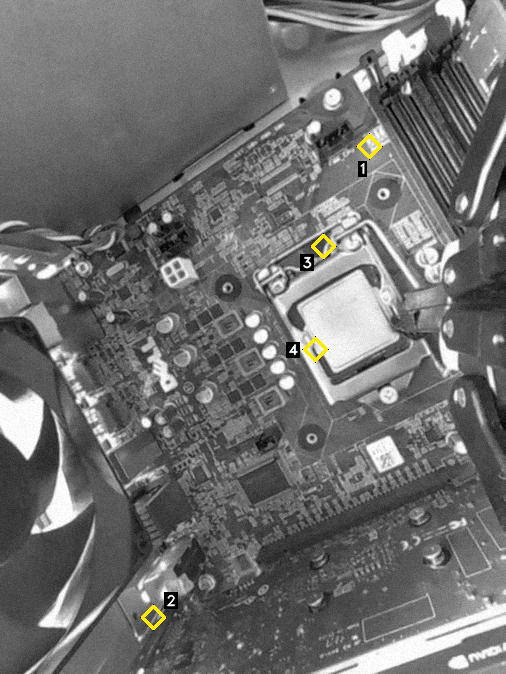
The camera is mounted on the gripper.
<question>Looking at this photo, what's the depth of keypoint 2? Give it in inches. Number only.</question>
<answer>6.9</answer>
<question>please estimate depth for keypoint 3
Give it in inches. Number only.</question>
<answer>6.9</answer>
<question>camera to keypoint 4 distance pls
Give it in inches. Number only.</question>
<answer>6.9</answer>
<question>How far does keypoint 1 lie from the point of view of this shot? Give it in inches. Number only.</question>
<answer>6.7</answer>
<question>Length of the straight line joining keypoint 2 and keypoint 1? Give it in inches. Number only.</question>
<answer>8.6</answer>
